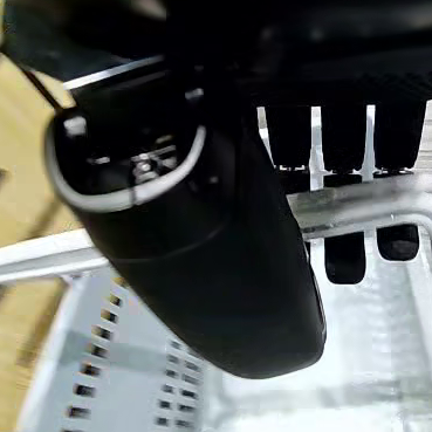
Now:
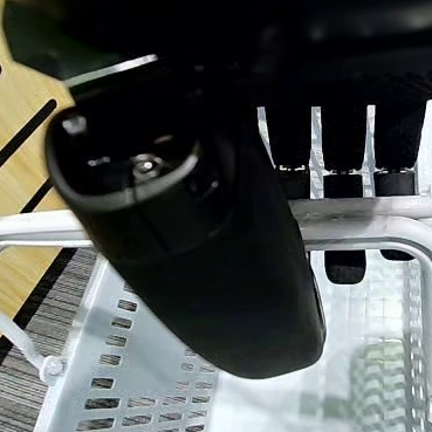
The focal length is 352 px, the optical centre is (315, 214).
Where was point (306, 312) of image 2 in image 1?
on the gripper
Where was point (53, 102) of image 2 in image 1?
hidden
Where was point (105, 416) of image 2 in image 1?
out of view
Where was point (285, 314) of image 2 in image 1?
on the gripper
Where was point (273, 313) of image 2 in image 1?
on the gripper
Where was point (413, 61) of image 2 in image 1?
on the gripper
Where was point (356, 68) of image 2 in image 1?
on the gripper
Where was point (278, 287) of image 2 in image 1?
on the gripper
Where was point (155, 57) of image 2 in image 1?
on the gripper
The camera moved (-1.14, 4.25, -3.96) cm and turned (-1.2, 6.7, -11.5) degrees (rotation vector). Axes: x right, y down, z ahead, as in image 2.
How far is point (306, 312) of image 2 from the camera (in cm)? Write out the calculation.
Match in image 1: it moves with the camera, so can't triangulate
Depth by eye ~ 9.5 cm
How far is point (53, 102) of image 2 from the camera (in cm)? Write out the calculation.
Match in image 1: hidden, so can't triangulate
Depth by eye ~ 55.0 cm
